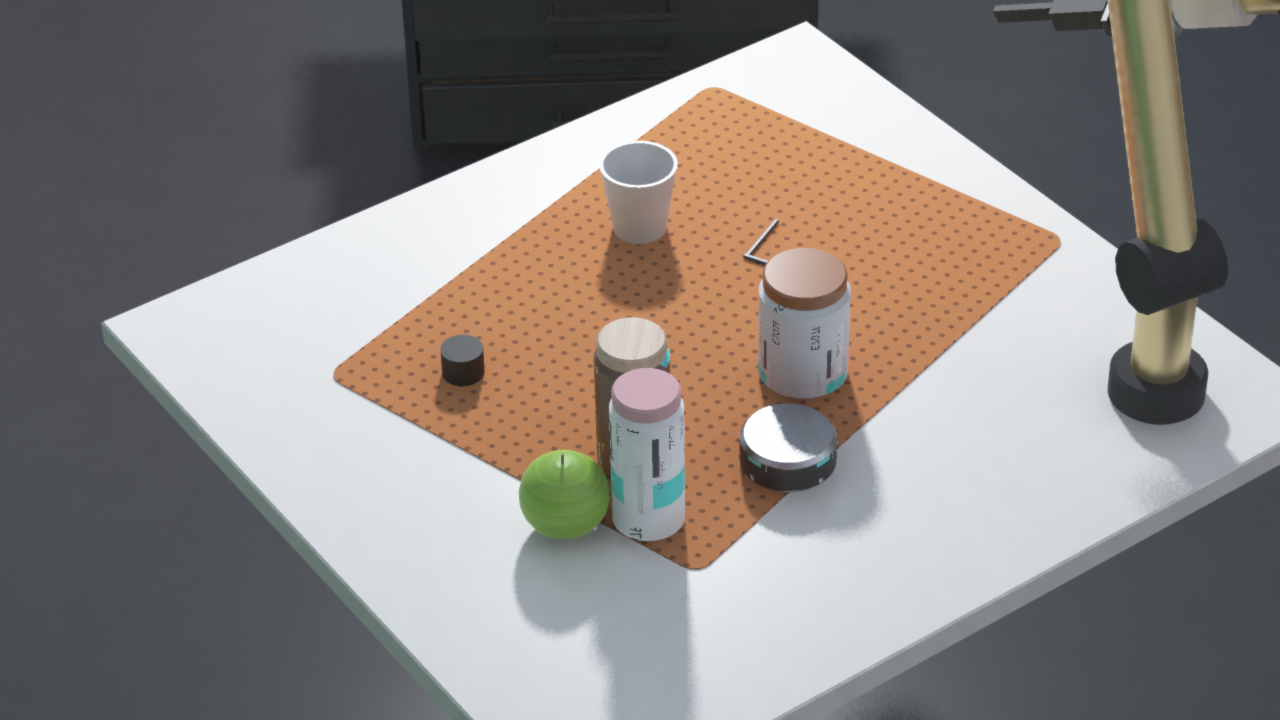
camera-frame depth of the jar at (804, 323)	2.74 metres
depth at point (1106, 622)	3.43 metres
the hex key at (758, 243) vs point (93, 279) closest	the hex key at (758, 243)
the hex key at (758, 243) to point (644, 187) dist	0.13 metres
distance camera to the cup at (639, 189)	2.92 metres
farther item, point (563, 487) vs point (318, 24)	point (318, 24)
